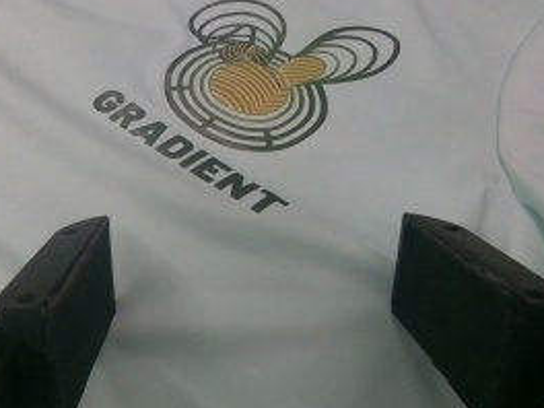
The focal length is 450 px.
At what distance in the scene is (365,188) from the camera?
116 mm

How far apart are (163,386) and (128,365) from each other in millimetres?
10

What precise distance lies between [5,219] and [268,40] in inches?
4.09

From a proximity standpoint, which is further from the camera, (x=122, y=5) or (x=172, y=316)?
(x=122, y=5)

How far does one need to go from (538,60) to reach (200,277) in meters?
0.14

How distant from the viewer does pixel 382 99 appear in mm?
144

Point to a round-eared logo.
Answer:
(260, 81)

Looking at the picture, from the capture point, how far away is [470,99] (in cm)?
15.0

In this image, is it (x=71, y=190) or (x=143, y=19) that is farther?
(x=143, y=19)

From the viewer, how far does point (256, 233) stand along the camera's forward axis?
0.379 ft

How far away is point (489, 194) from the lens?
11.5 centimetres

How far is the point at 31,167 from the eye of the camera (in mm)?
120

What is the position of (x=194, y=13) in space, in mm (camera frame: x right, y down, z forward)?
(-29, -70, 163)

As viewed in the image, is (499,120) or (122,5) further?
(122,5)

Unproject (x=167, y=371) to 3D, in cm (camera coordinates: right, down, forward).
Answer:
(-2.3, 3.7, 9.7)

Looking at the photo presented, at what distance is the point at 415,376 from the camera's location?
9.1cm

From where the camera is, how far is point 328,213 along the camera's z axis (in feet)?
0.39
